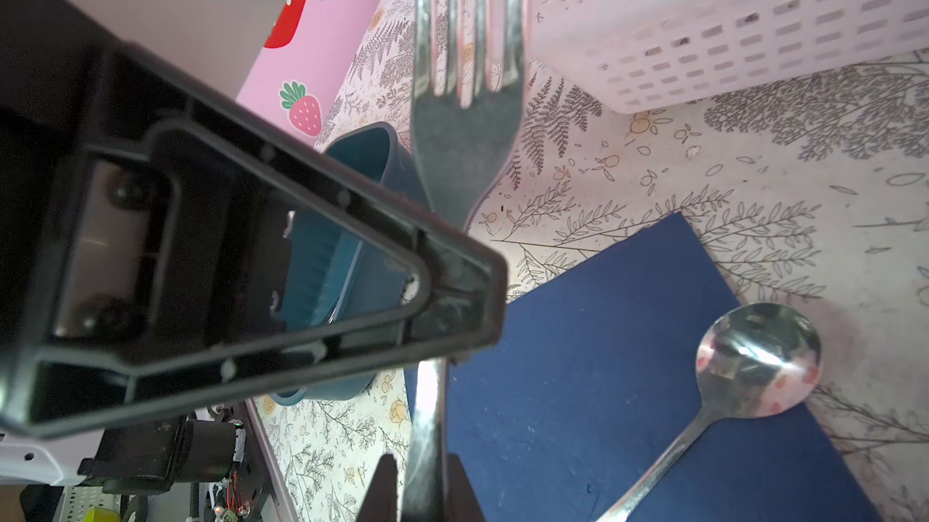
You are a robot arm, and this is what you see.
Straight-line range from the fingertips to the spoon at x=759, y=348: 14.2 cm.
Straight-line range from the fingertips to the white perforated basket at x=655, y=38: 18.8 cm.
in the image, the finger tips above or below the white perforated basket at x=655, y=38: Below.
